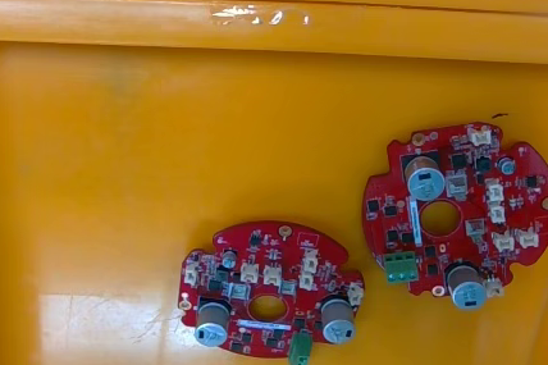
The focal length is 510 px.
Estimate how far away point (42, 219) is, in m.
0.249
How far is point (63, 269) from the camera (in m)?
0.259
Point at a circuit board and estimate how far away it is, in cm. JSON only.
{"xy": [502, 209], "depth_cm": 23.3}
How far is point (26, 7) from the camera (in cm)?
15.3
